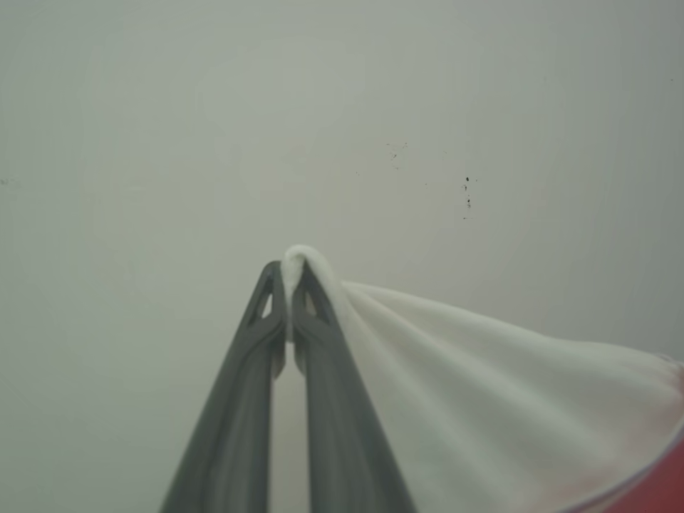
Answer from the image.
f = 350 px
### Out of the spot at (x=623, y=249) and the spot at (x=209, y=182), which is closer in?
The spot at (x=209, y=182).

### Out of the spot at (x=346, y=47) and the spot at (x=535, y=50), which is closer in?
The spot at (x=346, y=47).

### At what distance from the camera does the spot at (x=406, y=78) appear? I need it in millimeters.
Roughly 428 mm.

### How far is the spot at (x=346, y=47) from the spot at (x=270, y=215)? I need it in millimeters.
Roughly 225 mm.

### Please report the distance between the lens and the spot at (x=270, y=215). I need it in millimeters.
Roughly 387 mm.

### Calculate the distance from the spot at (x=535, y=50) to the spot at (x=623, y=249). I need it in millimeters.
Roughly 290 mm.

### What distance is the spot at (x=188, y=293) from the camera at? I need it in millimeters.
Roughly 373 mm.

